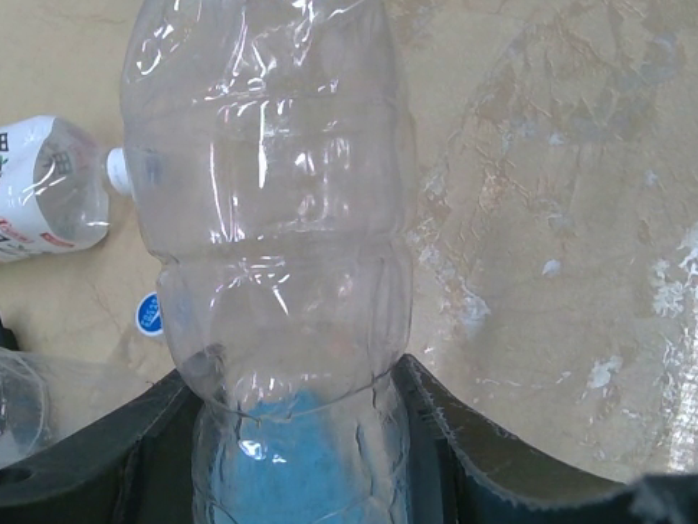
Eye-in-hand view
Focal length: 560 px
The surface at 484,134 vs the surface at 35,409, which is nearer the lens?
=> The surface at 35,409 is nearer.
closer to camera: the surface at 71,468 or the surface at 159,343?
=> The surface at 71,468 is in front.
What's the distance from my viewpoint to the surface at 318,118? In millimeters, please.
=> The depth is 90 millimetres.
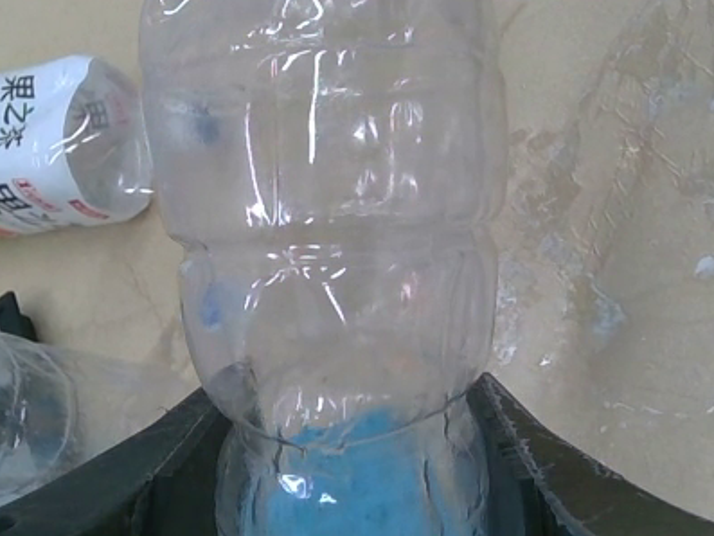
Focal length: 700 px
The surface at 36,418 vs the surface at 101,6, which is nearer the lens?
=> The surface at 36,418 is nearer.
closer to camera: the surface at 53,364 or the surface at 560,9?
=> The surface at 53,364 is in front.
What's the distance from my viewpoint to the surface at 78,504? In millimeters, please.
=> The depth is 81 millimetres.
